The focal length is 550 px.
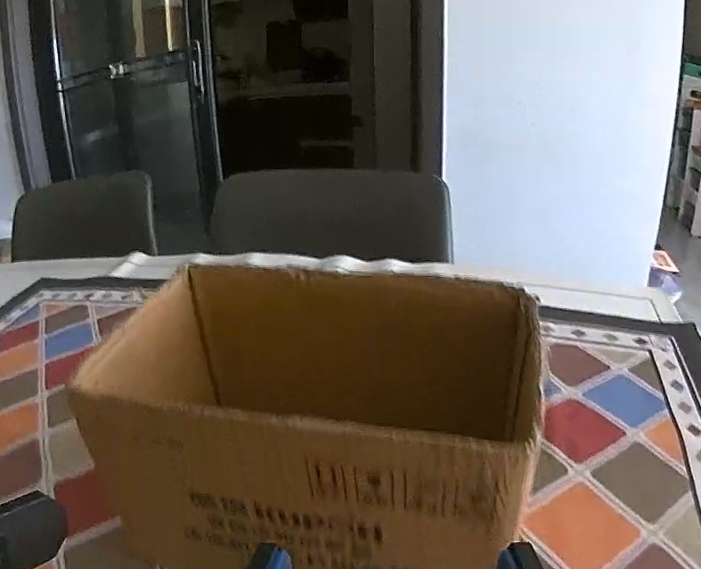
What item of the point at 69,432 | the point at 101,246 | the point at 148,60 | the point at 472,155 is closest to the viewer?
the point at 69,432

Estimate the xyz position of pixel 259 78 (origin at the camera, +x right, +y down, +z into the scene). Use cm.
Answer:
(-62.5, -143.1, 356.4)

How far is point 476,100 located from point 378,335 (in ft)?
3.737

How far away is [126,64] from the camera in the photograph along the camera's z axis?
1674mm

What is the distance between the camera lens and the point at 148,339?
1.070 ft

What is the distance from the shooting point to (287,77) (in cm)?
351.9

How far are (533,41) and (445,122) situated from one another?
0.315 meters

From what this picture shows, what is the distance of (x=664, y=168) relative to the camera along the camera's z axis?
125.2cm

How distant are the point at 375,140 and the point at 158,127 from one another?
2.391ft

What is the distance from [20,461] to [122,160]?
1.632 metres

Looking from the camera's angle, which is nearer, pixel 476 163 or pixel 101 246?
pixel 101 246

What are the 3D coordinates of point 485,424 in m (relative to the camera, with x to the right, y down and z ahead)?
(0.092, 0.094, 0.357)

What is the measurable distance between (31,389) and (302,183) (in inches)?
18.61

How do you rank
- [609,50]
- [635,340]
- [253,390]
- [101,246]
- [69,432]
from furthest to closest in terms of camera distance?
[609,50], [101,246], [635,340], [69,432], [253,390]

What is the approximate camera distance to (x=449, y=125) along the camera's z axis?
1.370 meters

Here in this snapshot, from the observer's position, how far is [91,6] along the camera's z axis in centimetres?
160.8

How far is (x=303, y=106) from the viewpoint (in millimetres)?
3404

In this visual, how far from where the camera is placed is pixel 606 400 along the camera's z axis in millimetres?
447

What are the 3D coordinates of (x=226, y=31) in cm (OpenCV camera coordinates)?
(-87.0, -180.9, 351.4)

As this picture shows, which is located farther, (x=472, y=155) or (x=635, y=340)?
(x=472, y=155)

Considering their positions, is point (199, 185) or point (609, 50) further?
point (199, 185)

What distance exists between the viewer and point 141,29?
1.613m

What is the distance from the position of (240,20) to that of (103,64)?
2058mm
